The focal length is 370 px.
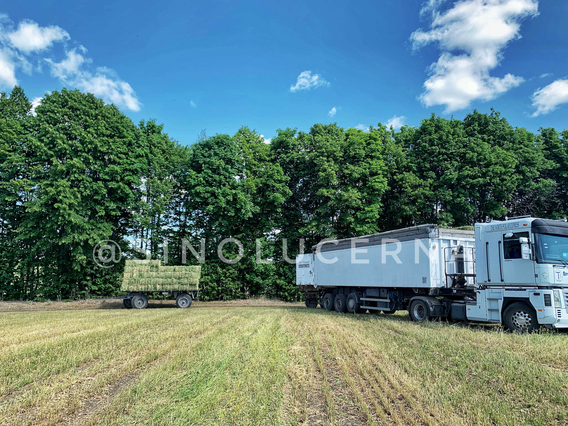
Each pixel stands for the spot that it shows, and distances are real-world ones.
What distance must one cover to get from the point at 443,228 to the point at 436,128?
62.7ft

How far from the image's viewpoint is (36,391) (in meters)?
5.26

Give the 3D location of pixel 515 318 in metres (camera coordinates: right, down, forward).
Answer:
(6.64, 3.03, 10.52)

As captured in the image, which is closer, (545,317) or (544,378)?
(544,378)

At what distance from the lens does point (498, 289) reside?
1094cm

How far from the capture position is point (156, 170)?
28172mm

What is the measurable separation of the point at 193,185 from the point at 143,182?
13.0 feet

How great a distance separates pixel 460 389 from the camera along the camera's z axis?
5.34 metres

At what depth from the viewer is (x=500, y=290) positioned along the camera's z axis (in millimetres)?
10883

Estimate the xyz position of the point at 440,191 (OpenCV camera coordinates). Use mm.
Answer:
(11544, -1556, 27031)

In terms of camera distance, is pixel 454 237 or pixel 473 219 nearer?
pixel 454 237

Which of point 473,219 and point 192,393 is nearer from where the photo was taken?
point 192,393

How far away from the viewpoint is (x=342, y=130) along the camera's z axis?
3153cm

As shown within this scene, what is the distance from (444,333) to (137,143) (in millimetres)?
25007

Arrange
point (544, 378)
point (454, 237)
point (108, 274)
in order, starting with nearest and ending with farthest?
point (544, 378) → point (454, 237) → point (108, 274)

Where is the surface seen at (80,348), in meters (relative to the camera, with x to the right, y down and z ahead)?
(-4.49, 3.00, 8.08)

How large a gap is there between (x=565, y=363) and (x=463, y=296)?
641 cm

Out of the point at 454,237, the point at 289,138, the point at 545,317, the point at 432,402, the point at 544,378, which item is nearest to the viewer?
the point at 432,402

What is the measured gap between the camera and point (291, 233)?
30875 mm

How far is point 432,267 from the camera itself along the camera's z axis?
13.1m

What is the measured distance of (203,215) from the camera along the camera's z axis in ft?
95.8

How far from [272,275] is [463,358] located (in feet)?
74.9

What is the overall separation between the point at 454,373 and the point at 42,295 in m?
27.8
